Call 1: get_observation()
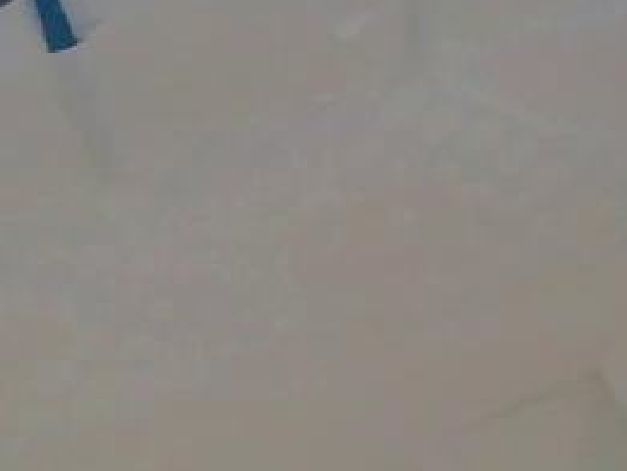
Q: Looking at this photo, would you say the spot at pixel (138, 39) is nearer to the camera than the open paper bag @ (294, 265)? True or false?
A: True
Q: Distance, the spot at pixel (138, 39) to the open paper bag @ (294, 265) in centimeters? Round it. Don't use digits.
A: Ten centimetres
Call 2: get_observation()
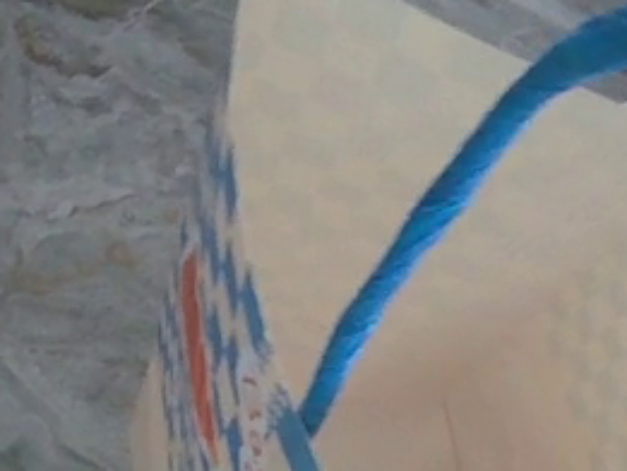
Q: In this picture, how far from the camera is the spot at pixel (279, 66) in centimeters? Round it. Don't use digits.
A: Twenty-one centimetres
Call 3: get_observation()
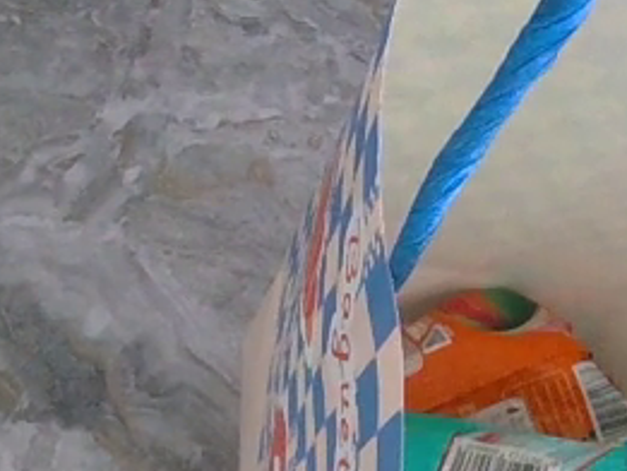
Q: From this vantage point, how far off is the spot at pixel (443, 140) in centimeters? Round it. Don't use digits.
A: Twenty-nine centimetres
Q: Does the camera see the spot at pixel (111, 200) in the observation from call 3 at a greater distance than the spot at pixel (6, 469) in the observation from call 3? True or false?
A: True
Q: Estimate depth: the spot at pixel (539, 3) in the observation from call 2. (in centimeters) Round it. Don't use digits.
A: Sixty-one centimetres
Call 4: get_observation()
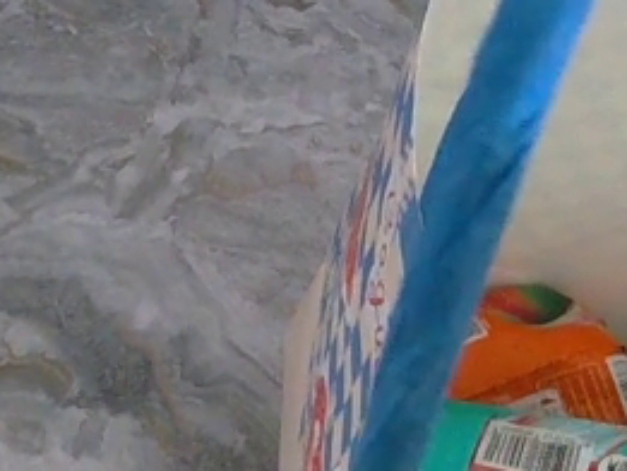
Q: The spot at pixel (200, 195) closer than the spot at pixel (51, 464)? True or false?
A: False
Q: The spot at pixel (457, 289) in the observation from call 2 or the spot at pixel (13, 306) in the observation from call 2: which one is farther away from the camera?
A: The spot at pixel (13, 306) in the observation from call 2
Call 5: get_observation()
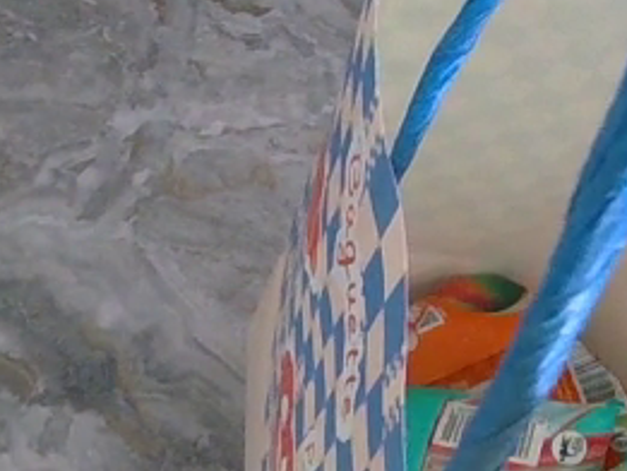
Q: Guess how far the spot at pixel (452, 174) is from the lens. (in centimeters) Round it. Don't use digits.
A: Thirty-four centimetres
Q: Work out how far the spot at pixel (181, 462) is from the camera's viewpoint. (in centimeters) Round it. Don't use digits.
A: Forty centimetres
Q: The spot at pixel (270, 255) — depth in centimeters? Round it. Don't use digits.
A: Forty-six centimetres
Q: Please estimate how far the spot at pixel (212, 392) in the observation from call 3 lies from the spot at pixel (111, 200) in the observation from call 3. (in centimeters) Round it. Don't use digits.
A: Ten centimetres
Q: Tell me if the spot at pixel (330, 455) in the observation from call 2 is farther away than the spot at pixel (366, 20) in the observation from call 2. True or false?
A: True
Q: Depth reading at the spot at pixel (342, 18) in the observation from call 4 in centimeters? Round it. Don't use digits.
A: Fifty-three centimetres
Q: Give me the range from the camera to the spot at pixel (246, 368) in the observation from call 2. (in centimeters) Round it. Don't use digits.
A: Sixteen centimetres
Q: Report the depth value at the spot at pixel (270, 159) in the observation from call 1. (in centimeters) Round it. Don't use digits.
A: Twenty-three centimetres
